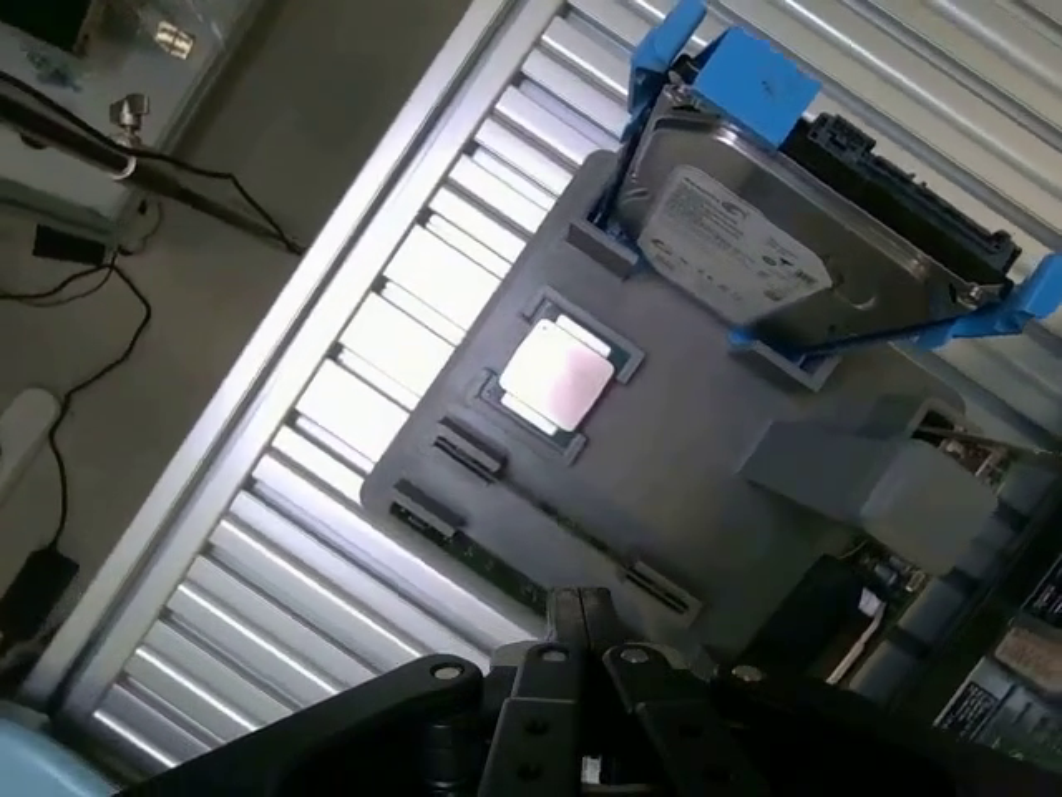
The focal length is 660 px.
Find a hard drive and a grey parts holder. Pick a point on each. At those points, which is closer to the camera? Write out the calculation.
Hard drive: at (737, 251), depth ≈ 22.1 cm
Grey parts holder: at (716, 415), depth ≈ 30.9 cm
Comparison: 22.1 < 30.9
Closer: hard drive
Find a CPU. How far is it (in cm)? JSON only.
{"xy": [558, 374], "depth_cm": 29.8}
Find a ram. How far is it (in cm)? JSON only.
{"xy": [498, 560], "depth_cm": 31.1}
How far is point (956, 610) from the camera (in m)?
0.316
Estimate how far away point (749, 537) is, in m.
0.310
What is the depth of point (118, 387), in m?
1.185
